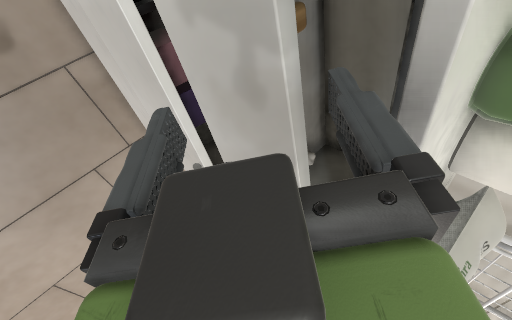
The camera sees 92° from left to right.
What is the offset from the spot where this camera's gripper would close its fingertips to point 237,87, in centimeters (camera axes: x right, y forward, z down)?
(-1.5, 8.4, -3.7)

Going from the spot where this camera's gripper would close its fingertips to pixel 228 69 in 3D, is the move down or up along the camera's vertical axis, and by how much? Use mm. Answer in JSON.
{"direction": "up", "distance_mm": 52}

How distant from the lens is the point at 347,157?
0.405ft

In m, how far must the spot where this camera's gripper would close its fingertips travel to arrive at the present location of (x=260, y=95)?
0.067

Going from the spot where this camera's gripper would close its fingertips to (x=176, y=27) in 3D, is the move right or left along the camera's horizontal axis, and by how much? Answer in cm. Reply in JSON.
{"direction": "left", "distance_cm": 7.9}

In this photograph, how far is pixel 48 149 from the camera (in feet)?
2.371

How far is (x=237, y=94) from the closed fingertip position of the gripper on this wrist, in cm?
9.9

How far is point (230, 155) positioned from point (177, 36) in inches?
6.91

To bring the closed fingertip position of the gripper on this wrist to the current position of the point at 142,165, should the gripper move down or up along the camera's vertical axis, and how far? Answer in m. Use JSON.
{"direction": "down", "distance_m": 0.035}

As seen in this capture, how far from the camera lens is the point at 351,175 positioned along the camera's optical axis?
517mm

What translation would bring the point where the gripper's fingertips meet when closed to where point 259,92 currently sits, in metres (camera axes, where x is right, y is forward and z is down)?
(0.006, 0.061, -0.026)

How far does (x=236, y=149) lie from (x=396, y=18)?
0.272m

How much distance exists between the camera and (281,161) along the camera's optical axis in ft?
0.179

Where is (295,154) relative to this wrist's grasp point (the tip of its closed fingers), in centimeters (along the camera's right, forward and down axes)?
(4.1, 8.0, 2.7)

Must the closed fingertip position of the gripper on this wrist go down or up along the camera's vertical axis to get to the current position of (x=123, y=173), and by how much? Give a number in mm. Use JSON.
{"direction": "down", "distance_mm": 39}

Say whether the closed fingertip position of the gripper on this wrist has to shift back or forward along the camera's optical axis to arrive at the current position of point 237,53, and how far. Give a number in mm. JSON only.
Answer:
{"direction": "forward", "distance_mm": 50}

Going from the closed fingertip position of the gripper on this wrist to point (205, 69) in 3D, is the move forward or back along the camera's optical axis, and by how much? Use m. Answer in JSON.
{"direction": "forward", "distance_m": 0.111}

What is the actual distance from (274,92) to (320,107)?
0.336 meters

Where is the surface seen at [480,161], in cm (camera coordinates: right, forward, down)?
(21.0, 23.2, 0.1)

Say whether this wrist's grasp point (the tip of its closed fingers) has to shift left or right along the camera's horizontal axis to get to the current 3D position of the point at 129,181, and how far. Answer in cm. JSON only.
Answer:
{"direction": "left", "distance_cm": 5.2}
